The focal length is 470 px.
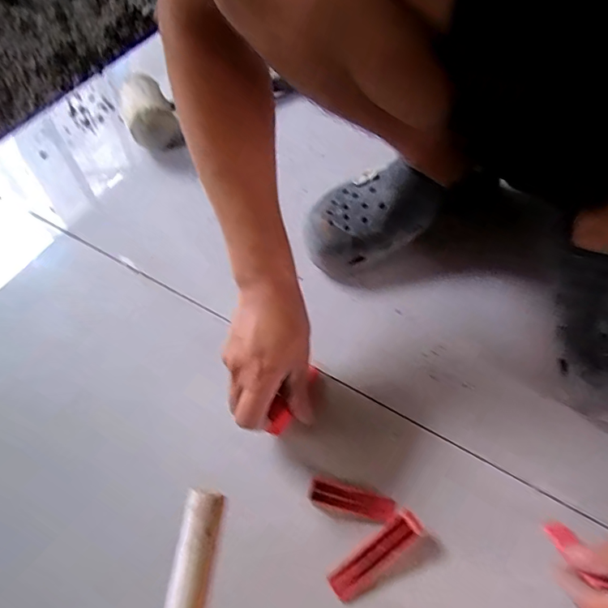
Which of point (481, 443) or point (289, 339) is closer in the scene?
point (289, 339)

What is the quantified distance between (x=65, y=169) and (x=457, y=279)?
57.5 cm

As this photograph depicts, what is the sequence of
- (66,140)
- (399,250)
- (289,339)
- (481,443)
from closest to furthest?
(289,339) < (481,443) < (399,250) < (66,140)

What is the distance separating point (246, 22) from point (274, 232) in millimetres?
185

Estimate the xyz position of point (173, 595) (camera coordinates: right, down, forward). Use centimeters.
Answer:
(-8.1, 18.1, 29.1)

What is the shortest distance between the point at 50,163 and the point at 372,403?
1.918ft

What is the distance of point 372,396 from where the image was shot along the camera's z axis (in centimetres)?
48.8

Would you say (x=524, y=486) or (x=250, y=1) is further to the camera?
(x=524, y=486)

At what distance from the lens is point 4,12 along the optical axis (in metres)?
0.971

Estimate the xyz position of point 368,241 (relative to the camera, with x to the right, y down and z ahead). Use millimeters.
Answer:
(73, -70, 530)

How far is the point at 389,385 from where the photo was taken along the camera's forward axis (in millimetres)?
494

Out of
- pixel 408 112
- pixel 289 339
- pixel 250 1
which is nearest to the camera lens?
pixel 250 1

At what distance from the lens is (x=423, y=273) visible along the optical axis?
55.0 cm

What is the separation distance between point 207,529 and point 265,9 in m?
0.313

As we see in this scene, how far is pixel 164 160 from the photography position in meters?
0.677

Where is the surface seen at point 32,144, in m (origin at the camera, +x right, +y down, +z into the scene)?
(-0.403, -0.236, 0.696)

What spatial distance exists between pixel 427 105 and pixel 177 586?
0.372 metres

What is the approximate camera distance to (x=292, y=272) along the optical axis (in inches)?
16.78

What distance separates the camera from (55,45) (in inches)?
33.99

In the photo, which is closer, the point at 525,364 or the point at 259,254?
the point at 259,254

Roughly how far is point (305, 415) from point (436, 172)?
293 millimetres

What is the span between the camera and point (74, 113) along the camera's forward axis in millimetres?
763

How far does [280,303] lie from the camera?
0.413 m
